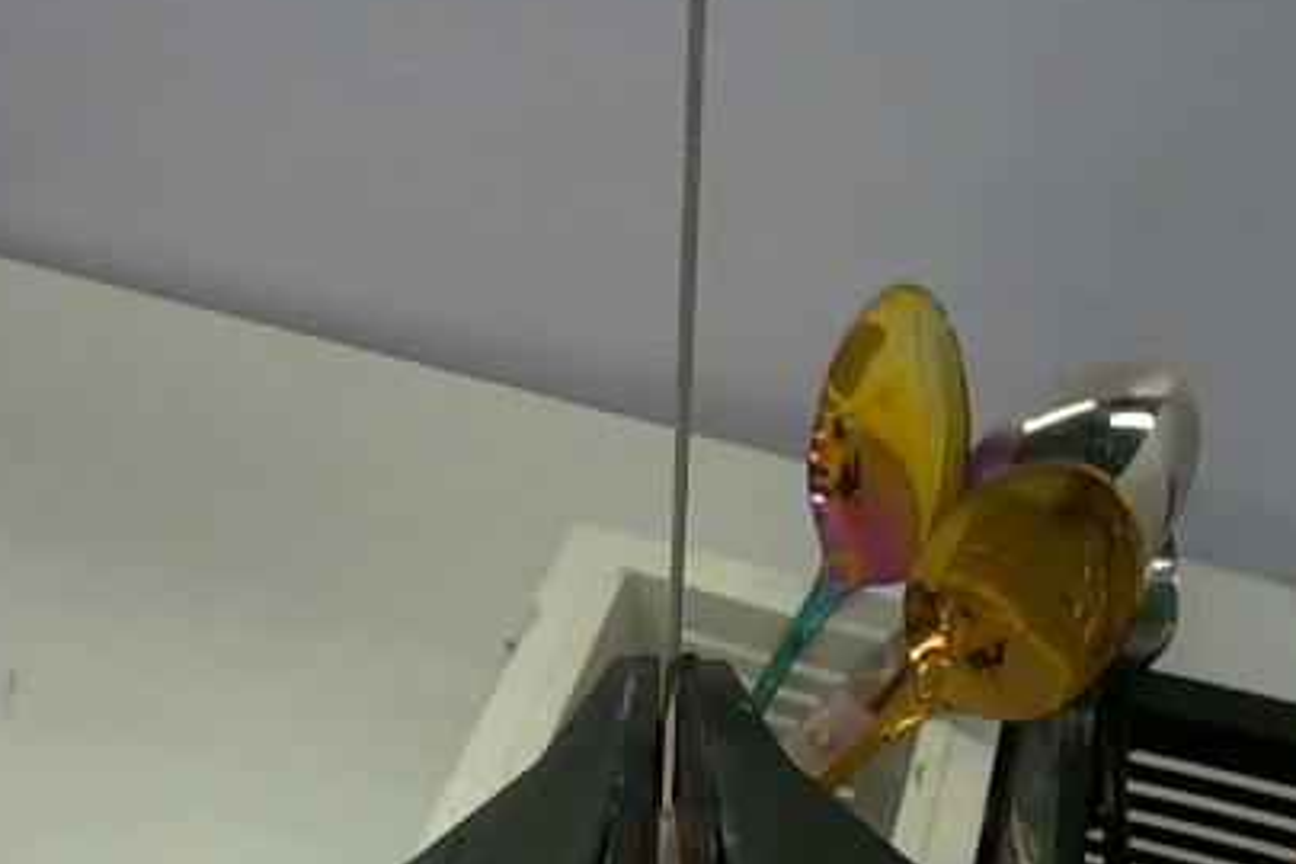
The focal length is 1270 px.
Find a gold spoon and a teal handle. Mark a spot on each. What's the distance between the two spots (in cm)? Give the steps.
Gold spoon: at (1028, 580), depth: about 23.3 cm
Teal handle: at (827, 593), depth: about 27.8 cm
Difference in the image plane: about 3.2 cm
Depth difference = 27.8 - 23.3 = 4.5 cm
Distance = sqrt(difference in the image plane^2 + depth difference^2) = sqrt(3.2^2 + 4.5^2) = 5.5 cm
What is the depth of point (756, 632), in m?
0.29
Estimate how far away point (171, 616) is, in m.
0.45
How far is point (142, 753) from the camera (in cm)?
40.9
